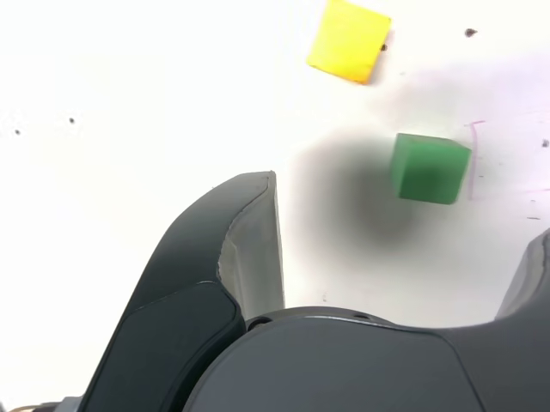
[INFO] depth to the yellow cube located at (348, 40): 204mm
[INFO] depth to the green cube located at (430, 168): 226mm
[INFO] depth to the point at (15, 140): 304mm
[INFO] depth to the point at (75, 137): 295mm
